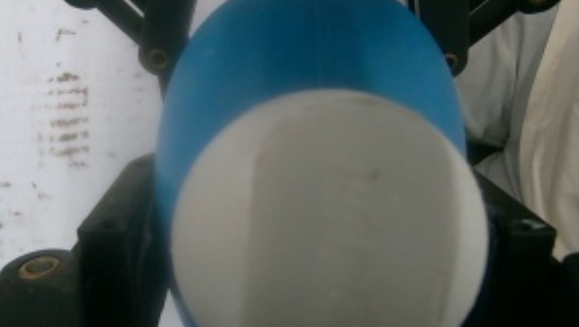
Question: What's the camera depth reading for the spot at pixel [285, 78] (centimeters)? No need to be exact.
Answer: 6

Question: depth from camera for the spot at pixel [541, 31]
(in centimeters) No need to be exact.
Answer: 44

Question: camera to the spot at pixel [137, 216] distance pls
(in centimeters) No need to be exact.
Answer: 8

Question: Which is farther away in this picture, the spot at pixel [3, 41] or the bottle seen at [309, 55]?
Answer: spot at pixel [3, 41]

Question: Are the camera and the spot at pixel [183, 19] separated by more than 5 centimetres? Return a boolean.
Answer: true

